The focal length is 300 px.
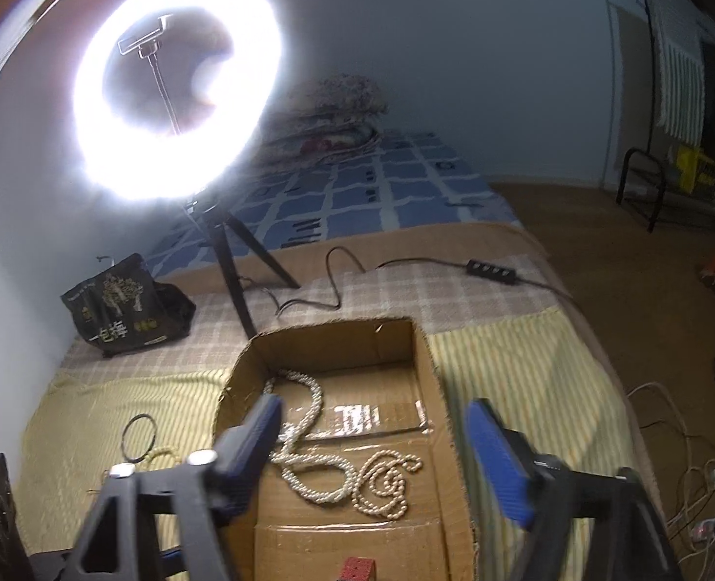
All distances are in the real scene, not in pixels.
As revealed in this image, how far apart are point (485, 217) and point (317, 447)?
506 millimetres

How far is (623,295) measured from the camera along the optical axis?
0.73m

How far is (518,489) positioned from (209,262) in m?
0.65

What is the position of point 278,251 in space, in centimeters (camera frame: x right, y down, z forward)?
(-14.4, -7.3, 53.6)

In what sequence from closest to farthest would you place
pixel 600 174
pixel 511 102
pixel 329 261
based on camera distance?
pixel 329 261 → pixel 511 102 → pixel 600 174

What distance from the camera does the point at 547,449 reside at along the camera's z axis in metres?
0.19

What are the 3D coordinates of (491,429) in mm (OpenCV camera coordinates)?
(44, 45, 84)

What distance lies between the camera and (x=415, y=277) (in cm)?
40.9

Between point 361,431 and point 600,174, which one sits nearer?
point 361,431

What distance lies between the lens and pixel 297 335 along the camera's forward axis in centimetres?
28.0

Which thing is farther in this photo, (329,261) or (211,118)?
(329,261)

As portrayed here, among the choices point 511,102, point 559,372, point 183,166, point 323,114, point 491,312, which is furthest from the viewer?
point 511,102

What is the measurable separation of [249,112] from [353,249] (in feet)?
0.94

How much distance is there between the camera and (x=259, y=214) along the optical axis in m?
0.75

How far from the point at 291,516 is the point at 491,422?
0.665 ft

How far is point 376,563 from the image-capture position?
0.15m

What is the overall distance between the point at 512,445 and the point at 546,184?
6.156 ft

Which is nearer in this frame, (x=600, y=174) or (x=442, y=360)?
(x=442, y=360)

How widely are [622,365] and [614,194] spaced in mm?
1461

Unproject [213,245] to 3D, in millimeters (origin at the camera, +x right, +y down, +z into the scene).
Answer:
(-179, -59, 341)

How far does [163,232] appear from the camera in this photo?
0.88 m

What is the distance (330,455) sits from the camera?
22.7 centimetres

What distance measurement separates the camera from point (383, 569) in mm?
147
